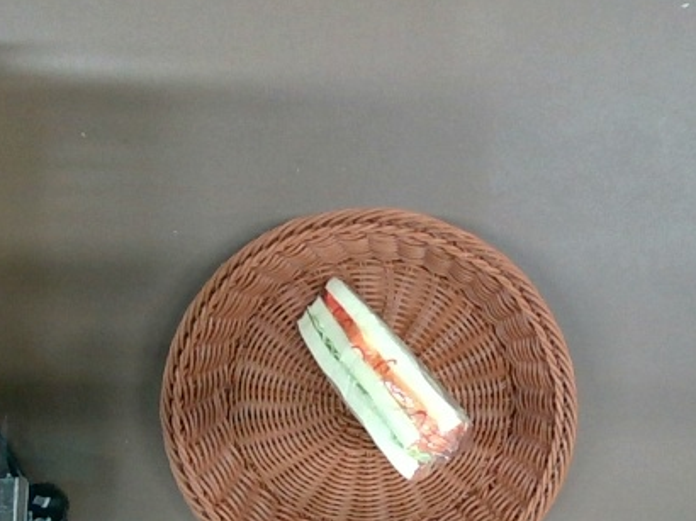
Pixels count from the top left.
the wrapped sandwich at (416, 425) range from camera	39.5 centimeters
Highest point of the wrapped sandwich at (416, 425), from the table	13.0 centimeters
